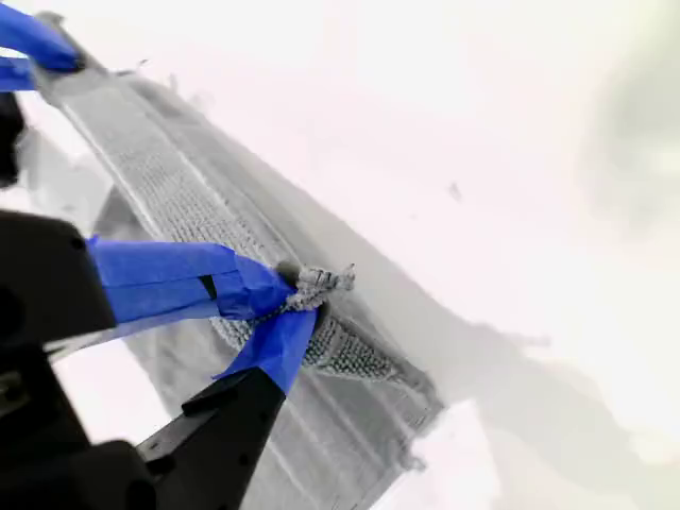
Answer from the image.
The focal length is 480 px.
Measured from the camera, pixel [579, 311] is 0.171 meters away.
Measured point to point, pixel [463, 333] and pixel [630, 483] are 0.075 meters apart.
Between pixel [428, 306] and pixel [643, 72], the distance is 0.113 meters.
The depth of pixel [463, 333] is 0.197 meters.
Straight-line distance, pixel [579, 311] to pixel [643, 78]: 0.080 meters.
